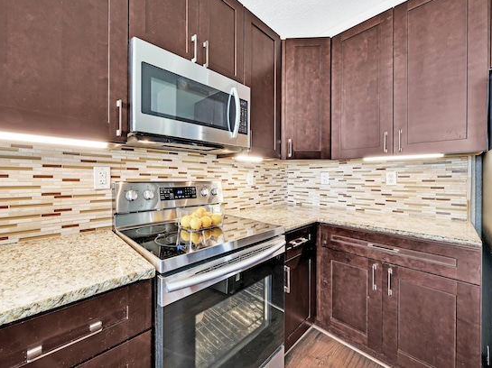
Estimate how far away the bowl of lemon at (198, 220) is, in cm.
129.8
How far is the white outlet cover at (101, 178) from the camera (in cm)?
131.2
